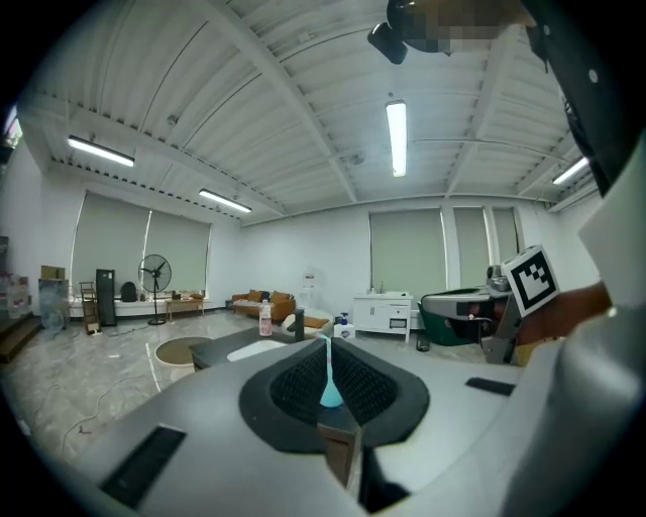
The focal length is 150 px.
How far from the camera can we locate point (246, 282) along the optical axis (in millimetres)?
4315

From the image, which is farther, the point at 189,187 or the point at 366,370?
the point at 189,187

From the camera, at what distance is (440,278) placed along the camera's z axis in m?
2.618

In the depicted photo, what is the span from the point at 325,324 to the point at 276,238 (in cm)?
263.2

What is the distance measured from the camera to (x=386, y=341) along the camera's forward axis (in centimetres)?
225.3

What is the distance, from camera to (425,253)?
2.776m

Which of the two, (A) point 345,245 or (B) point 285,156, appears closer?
(B) point 285,156

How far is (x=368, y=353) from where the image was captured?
3.06 inches

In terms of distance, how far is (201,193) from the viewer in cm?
213.6

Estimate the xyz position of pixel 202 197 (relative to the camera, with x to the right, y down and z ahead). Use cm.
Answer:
(-296.0, -151.3, 297.5)

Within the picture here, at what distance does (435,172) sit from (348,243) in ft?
7.173

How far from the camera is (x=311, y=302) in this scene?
3.188 m

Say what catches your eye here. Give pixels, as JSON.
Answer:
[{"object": "bottle", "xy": [331, 389]}]

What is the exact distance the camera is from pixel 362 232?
10.541ft

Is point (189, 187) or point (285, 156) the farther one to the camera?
point (189, 187)

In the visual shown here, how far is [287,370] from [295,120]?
215.4 centimetres

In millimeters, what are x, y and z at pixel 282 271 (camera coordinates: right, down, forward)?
(-1093, 302, 3864)

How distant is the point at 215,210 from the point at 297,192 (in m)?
2.678
